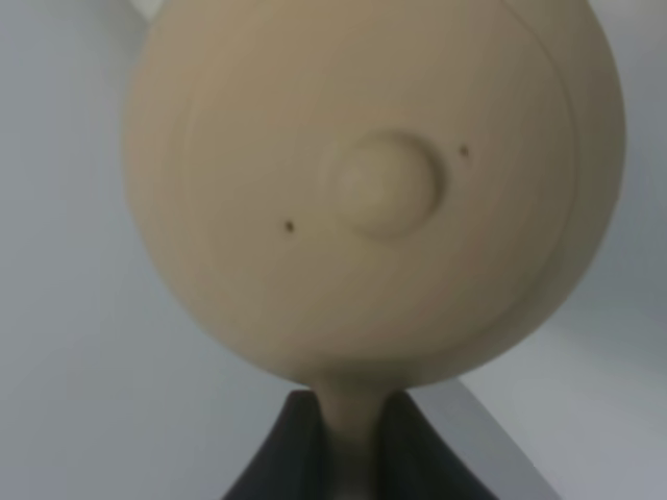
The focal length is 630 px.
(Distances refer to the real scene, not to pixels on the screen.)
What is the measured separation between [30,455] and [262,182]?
318 mm

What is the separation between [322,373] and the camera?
105 millimetres

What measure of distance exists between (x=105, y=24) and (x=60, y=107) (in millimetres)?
61

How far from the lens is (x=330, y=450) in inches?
4.07

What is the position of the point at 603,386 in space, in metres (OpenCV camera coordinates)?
(0.118, 0.059, 0.284)

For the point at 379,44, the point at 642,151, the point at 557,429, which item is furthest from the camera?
the point at 557,429

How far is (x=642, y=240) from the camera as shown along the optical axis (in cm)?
23.0

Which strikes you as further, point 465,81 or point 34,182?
point 34,182

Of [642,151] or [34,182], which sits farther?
[34,182]

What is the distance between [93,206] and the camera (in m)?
0.373

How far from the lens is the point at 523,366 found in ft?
1.051

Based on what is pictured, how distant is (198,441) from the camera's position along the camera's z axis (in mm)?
373

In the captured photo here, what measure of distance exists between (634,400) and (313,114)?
239mm

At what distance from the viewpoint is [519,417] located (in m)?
0.345

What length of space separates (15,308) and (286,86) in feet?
1.034

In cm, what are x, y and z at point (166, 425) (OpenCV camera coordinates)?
(-10.0, 9.9, 36.9)

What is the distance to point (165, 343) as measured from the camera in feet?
1.232

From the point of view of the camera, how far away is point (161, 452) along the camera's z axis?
0.366 m

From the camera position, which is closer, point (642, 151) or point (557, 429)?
point (642, 151)

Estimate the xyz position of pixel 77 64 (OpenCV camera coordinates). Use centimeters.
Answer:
(-15.6, -11.3, 38.0)

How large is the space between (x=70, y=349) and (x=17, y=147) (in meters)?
0.118

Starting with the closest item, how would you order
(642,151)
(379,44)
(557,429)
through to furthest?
(379,44) < (642,151) < (557,429)

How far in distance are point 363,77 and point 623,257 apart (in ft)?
0.602
